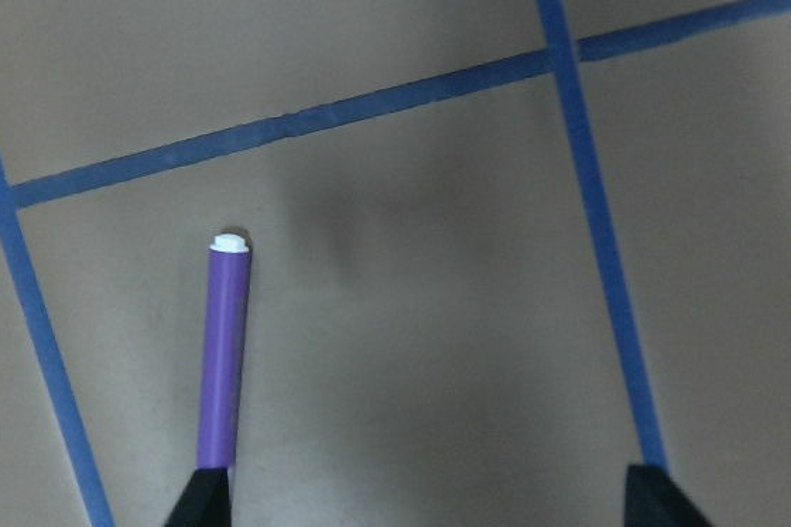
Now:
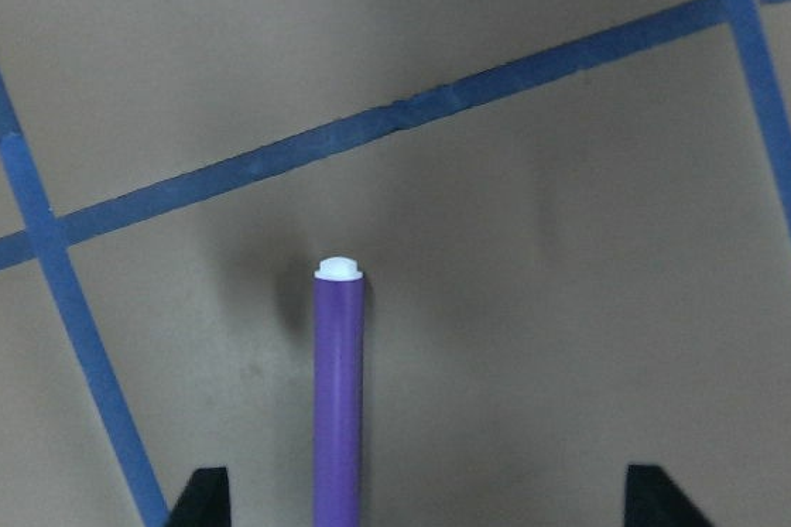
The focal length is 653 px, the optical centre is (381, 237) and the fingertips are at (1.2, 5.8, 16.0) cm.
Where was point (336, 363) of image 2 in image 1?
[221, 318]
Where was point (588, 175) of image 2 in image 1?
[436, 184]
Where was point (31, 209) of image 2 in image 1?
out of view
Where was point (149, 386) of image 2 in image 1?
[74, 326]
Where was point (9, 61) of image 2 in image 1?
out of view
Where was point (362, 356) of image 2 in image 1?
[246, 314]
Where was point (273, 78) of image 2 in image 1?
[189, 89]
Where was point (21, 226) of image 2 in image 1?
out of view
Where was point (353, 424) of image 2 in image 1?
[233, 368]
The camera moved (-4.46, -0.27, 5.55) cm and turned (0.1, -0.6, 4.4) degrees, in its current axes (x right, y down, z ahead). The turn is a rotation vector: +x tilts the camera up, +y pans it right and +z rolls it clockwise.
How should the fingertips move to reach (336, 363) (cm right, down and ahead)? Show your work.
In image 1: (221, 318)
Lens distortion: small
Without the rotation = (221, 318) rotated by (-0.1, 0.6, -4.4) degrees = (235, 331)
Parallax in x = 235 − 336 = -101 px
Pixels from centre = 235 − 381 = -146 px
Depth = (focal length × move right − pixels from centre × move ahead) / parallax = (653 × (-4.46) − (-146) × 5.55) / (-101) = (-2912.38 − (-810.3)) / (-101) = -2102.08 / (-101) = 20.8 cm
Right of the camera = (x − centre x) × depth / focal length = (336 − 381) × 20.8 / 653 = -1.4 cm
Down from the camera = (y − centre y) × depth / focal length = (363 − 237) × 20.8 / 653 = 4.0 cm
From the fingertips = (right, down, depth) − fingertips = (-1.4, 4.0, 20.8) − (1.2, 5.8, 16.0) = (-2.6, -1.8, 4.8) cm
Between the fingers? no
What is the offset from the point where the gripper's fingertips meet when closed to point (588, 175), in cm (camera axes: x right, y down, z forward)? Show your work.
In image 1: (436, 184)
Lens distortion: small
Without the rotation = (436, 184) rotated by (-0.1, 0.6, -4.4) degrees = (439, 181)
Parallax in x = 439 − 588 = -149 px
Pixels from centre = 439 − 381 = 58 px
Depth = (focal length × move right − pixels from centre × move ahead) / parallax = (653 × (-4.46) − 58 × 5.55) / (-149) = (-2912.38 − 321.9) / (-149) = -3234.28 / (-149) = 21.7 cm
Right of the camera = (x − centre x) × depth / focal length = (588 − 381) × 21.7 / 653 = 6.9 cm
Down from the camera = (y − centre y) × depth / focal length = (175 − 237) × 21.7 / 653 = -2.1 cm
From the fingertips = (right, down, depth) − fingertips = (6.9, -2.1, 21.7) − (1.2, 5.8, 16.0) = (5.7, -7.9, 5.7) cm
Between the fingers? no
